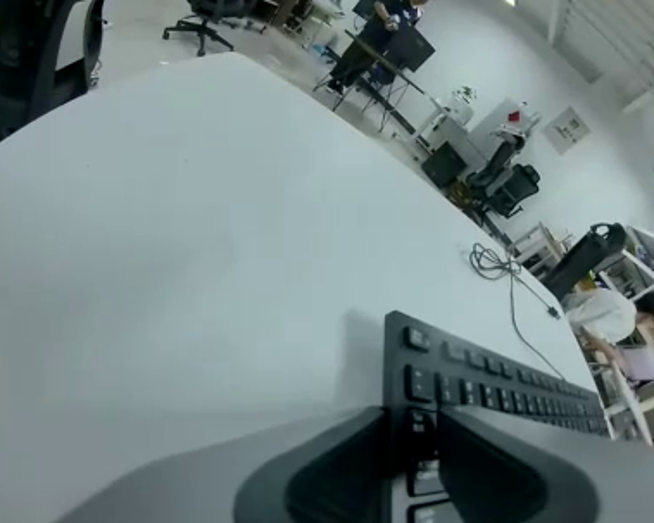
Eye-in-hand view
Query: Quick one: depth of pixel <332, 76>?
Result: about 2.813 m
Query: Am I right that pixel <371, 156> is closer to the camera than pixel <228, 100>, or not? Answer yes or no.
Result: no
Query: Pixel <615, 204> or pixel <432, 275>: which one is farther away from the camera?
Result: pixel <615, 204>
